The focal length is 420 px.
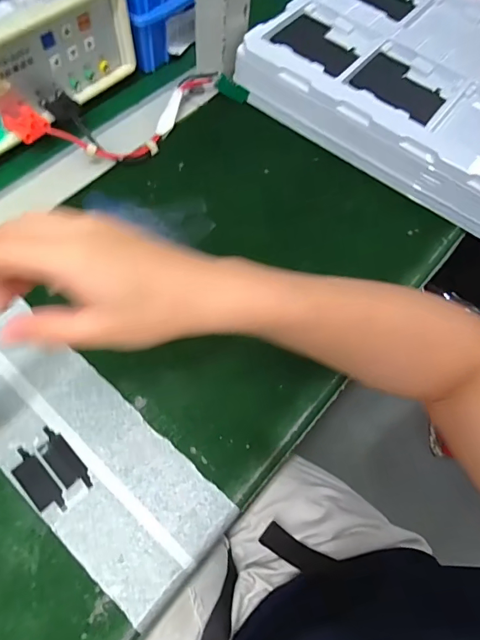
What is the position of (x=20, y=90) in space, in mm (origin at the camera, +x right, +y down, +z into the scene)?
(-199, -208, 381)

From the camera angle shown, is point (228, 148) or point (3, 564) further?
point (228, 148)

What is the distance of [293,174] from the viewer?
42.2 cm

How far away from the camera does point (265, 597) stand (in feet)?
1.365

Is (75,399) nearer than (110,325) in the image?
No

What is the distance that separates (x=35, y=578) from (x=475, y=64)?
59.4 centimetres

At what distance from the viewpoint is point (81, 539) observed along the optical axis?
0.278m

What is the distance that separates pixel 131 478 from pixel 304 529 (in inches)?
9.33

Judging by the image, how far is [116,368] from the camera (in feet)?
1.083

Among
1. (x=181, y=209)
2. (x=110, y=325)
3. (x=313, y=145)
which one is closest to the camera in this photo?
(x=110, y=325)

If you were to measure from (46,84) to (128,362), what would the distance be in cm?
27.8

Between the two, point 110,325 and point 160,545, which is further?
point 160,545

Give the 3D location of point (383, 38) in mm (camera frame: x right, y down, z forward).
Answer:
(152, -298, 444)

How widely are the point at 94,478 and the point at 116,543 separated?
0.045 meters

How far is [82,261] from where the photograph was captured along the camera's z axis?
0.646 ft

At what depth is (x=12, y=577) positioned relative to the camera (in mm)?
266

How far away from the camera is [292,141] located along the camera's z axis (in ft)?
1.453

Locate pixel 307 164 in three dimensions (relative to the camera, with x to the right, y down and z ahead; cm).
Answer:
(6.8, -15.9, 42.8)

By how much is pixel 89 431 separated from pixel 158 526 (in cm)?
8.4

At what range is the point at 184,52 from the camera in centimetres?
47.9

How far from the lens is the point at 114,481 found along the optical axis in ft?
0.966

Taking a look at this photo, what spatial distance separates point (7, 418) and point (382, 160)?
39.8 cm

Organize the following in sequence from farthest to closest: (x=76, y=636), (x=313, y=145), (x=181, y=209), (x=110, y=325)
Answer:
(x=313, y=145) > (x=181, y=209) > (x=76, y=636) > (x=110, y=325)
